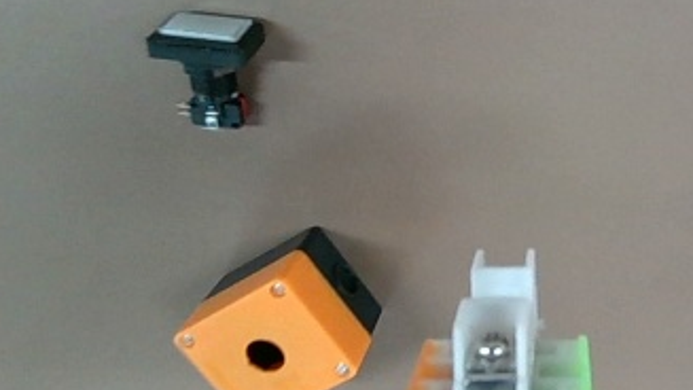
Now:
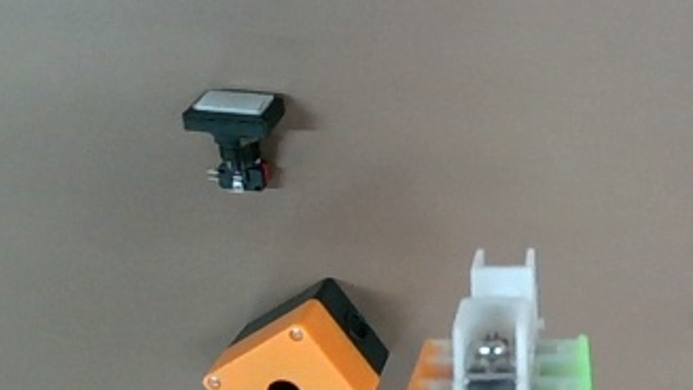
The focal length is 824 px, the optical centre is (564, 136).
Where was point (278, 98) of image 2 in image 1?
[257, 23]
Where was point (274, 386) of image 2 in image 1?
[253, 346]
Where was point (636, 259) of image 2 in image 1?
[658, 213]
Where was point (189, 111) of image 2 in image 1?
[155, 35]
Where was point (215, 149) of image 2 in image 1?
[185, 80]
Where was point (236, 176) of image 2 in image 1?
[210, 112]
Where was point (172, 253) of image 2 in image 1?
[140, 195]
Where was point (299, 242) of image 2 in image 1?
[282, 186]
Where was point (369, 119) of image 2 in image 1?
[361, 50]
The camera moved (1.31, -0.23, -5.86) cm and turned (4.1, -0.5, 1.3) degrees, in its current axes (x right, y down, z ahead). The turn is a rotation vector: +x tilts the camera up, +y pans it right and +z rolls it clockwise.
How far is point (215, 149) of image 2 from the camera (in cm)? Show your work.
Same point in image 1: (185, 80)
Lens distortion: small
With the camera's turn undone = (185, 80) rotated by (-4.1, 0.5, -1.3) degrees = (194, 148)
Disparity in x = 194 - 215 = -21 px
Pixels from centre = 194 - 564 = -370 px
Depth = (focal length × move right - pixels from centre × move ahead) / disparity = (824 × 1.31 - (-370) × (-5.86)) / (-21) = (1079.44 - 2168.2) / (-21) = -1088.76 / (-21) = 51.8 cm
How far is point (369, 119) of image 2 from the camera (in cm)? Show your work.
Same point in image 1: (361, 50)
Lens distortion: small
With the camera's turn undone = (361, 50) rotated by (-4.1, 0.5, -1.3) degrees = (368, 114)
Disparity in y = 114 - 119 = -5 px, too small to triangulate
Estimated depth ≈ 51.3 cm
